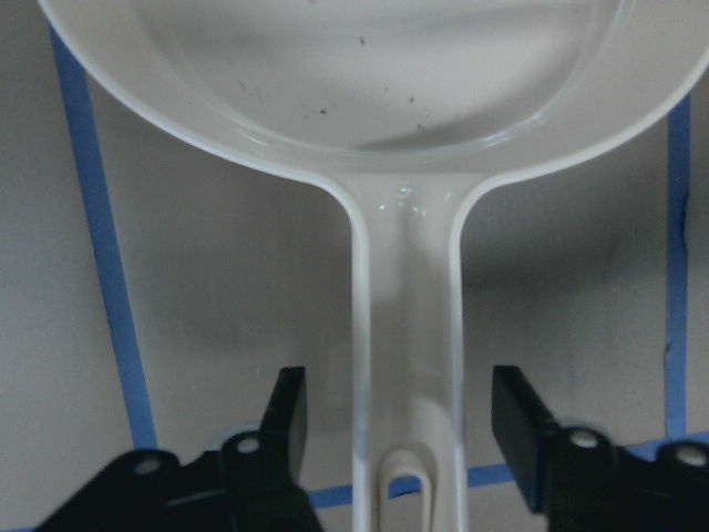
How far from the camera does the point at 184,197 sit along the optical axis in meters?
0.205

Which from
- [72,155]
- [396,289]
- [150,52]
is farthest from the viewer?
[72,155]

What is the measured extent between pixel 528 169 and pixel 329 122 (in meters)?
0.084

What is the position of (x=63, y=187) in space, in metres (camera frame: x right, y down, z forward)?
(-0.116, -0.030, 0.200)

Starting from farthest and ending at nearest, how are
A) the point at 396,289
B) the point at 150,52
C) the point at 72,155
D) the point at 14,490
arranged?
1. the point at 14,490
2. the point at 72,155
3. the point at 150,52
4. the point at 396,289

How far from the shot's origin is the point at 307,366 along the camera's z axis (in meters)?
0.220

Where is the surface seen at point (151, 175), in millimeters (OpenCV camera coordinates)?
(-83, -35, 202)

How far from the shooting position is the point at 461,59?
0.652 feet

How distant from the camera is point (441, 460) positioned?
0.142m

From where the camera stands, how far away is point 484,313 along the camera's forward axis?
0.731ft

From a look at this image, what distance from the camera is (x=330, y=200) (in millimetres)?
210

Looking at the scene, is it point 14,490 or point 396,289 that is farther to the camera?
point 14,490

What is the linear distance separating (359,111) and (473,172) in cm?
6.7

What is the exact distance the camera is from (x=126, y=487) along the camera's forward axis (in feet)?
0.308

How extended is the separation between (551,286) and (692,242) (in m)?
0.066

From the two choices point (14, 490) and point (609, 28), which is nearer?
point (609, 28)

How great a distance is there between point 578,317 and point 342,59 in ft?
0.481

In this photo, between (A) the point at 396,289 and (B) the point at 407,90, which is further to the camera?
(B) the point at 407,90

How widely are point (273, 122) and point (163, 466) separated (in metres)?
0.134

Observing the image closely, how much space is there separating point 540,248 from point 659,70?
84 millimetres

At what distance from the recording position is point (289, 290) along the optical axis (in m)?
0.214

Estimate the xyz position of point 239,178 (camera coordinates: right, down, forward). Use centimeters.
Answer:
(-4.9, -3.4, 20.5)

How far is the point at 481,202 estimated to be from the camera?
214 millimetres
